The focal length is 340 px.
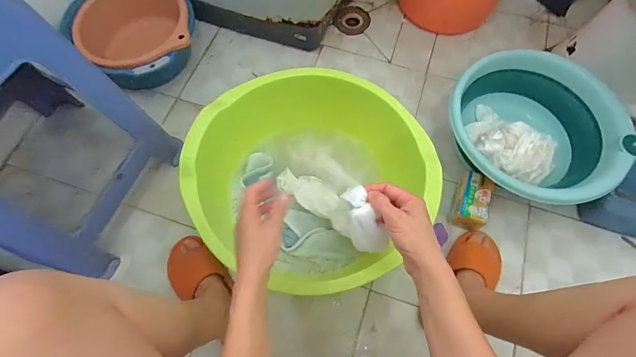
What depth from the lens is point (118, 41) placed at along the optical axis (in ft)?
2.674

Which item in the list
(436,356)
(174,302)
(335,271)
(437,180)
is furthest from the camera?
(335,271)

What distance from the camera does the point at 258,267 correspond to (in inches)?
15.20

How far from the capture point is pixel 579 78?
2.490ft

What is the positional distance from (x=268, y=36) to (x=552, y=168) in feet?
2.513

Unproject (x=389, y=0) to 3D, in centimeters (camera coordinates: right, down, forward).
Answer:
(21.1, -52.8, 101.7)

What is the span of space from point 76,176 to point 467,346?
0.839 meters

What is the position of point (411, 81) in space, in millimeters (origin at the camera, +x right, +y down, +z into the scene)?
(248, -257, 903)

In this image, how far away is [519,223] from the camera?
76.3 centimetres

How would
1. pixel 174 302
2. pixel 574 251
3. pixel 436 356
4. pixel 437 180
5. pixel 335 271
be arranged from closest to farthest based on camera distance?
pixel 436 356 → pixel 174 302 → pixel 437 180 → pixel 335 271 → pixel 574 251

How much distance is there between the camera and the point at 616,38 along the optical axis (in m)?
0.775

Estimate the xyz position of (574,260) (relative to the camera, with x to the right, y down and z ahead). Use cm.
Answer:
(55.9, 18.0, 73.8)

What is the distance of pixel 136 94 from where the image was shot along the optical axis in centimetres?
81.0

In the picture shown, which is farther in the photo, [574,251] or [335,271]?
[574,251]

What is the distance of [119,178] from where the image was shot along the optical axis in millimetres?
648

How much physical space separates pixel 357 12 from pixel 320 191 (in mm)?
615

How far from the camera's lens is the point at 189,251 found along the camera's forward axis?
0.681m

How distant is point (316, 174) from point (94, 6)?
635 millimetres

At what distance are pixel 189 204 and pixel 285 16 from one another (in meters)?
0.553

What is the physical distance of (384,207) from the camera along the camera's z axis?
404mm

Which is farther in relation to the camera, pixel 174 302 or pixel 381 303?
pixel 381 303

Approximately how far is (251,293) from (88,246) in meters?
0.433

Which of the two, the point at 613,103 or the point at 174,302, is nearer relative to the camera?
the point at 174,302
